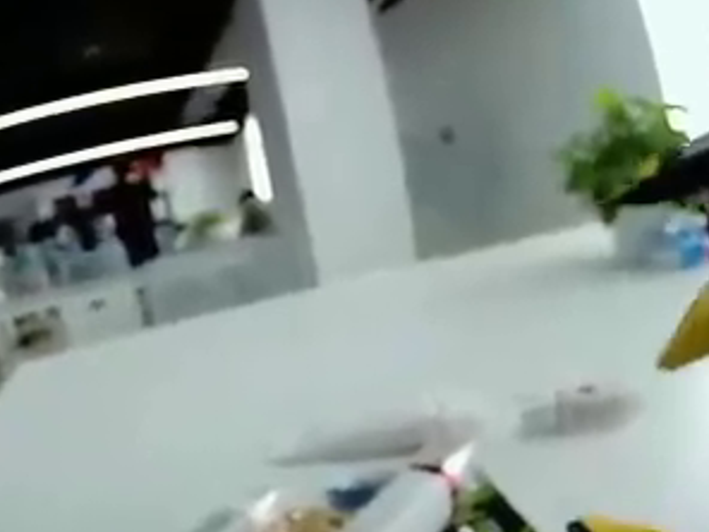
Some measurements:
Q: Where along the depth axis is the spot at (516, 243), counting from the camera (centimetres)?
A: 150.9 cm.
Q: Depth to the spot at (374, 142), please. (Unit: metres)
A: 3.026 m.
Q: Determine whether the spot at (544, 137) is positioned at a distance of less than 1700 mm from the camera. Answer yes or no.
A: No.
